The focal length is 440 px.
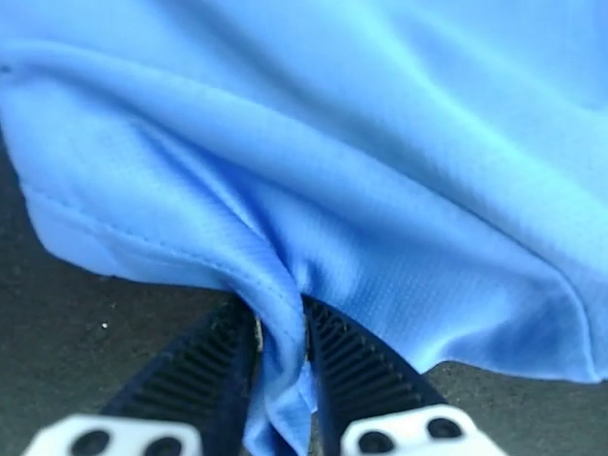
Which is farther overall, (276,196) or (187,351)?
(276,196)

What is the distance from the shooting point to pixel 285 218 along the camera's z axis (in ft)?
0.385

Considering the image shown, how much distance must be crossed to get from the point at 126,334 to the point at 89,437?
2.33 inches

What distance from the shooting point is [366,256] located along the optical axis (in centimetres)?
12.2

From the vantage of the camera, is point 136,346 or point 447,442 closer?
point 447,442

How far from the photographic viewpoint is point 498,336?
12.9 centimetres

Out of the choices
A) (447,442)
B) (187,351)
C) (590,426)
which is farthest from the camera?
(590,426)

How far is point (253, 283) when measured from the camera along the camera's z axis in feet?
0.363

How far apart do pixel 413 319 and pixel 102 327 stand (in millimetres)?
89

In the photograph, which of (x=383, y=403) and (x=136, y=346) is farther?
(x=136, y=346)

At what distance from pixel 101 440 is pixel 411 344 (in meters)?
0.083

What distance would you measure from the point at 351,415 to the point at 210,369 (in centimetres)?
3.0

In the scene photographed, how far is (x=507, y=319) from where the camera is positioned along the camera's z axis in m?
0.127

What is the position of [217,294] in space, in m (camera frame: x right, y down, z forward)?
(-0.023, 0.018, 0.117)

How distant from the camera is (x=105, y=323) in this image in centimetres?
12.7

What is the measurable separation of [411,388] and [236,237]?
5.4 cm

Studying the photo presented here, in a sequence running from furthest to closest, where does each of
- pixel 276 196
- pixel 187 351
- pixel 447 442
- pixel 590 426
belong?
pixel 590 426, pixel 276 196, pixel 187 351, pixel 447 442

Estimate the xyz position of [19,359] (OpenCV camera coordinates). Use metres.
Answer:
(-0.088, 0.041, 0.136)

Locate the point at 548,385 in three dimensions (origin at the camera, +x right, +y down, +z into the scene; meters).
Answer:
(0.072, 0.047, 0.132)

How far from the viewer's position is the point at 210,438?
7.7cm

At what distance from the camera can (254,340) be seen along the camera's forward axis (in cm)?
10.8

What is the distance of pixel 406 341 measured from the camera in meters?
0.125

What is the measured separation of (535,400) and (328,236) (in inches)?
3.28
